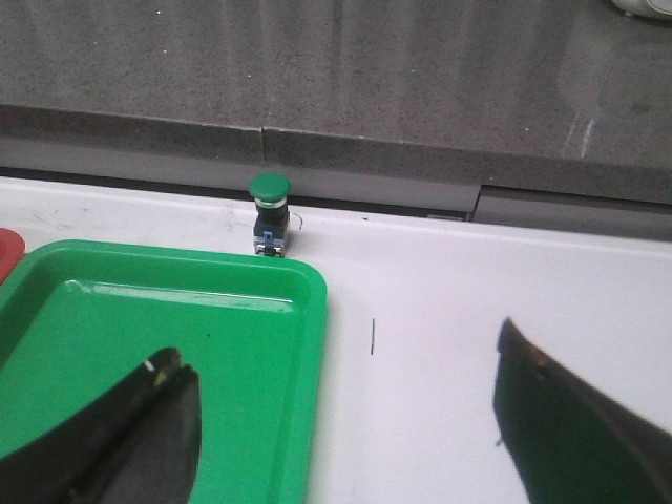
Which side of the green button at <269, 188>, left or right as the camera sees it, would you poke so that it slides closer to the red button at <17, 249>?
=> Right
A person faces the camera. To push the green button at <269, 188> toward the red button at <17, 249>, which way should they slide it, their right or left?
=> Right
